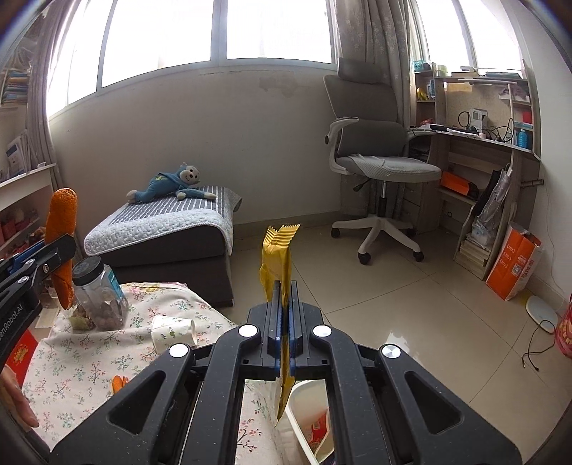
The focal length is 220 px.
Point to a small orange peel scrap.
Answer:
[118,383]

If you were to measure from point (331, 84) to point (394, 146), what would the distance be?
52.4cm

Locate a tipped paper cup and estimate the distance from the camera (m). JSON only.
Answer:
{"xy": [173, 331], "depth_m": 0.336}

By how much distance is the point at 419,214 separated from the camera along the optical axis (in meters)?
1.26

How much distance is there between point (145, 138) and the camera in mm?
971

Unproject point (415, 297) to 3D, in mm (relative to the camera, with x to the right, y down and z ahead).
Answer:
(552, 270, 796)

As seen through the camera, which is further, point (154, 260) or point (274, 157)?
point (274, 157)

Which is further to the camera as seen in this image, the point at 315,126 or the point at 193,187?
the point at 315,126

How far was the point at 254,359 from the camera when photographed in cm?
7.1

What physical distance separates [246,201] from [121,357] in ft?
3.63

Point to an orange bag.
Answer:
(515, 264)

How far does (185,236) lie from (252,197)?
0.73 metres

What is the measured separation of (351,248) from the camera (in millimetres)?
1199

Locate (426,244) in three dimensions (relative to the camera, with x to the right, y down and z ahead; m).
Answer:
(0.878, 0.068, 1.181)

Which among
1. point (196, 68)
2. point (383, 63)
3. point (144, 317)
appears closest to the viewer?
point (144, 317)

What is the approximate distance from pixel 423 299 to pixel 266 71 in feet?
4.66

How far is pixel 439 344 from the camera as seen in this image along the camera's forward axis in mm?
558

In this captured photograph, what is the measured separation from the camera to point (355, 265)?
1.04 metres

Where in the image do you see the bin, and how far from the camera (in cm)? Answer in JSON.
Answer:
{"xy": [304, 411], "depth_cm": 31.5}

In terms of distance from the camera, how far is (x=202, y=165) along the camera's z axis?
114.2cm

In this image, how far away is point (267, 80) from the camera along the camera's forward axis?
104.3cm

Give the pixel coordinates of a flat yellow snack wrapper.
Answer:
(277,257)
